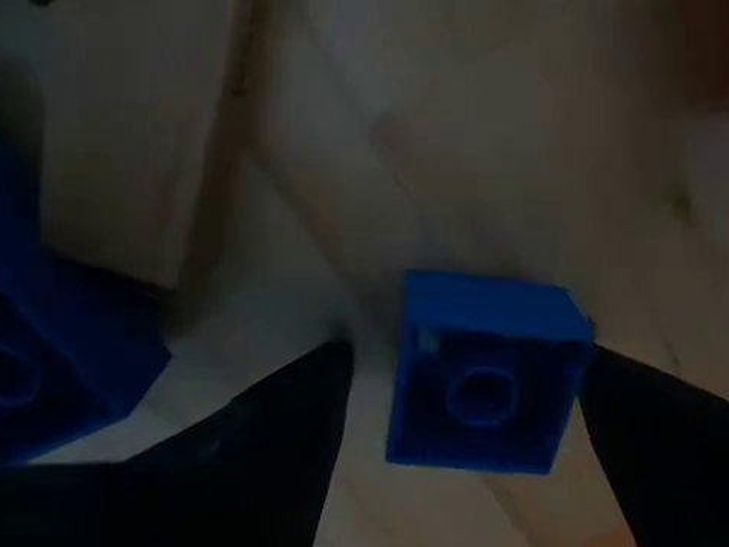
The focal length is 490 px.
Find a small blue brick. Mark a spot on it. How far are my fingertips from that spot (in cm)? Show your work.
Where the fingertips would meet: at (468, 360), depth ≈ 10.9 cm
Small blue brick: at (495, 354), depth ≈ 8.6 cm
Ahead = object depth − fingertip depth = 8.6 − 10.9 = -2.3 cm
Right of the fingertips ≈ 0.3 cm
Down from the fingertips ≈ -0.5 cm
Straight-line distance = √(ahead² + right² + down²) = √((-2.3)² + 0.3² + (-0.5)²) = 2.4 cm
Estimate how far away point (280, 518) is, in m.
0.07
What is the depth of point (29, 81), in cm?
8.0
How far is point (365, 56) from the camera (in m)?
0.08
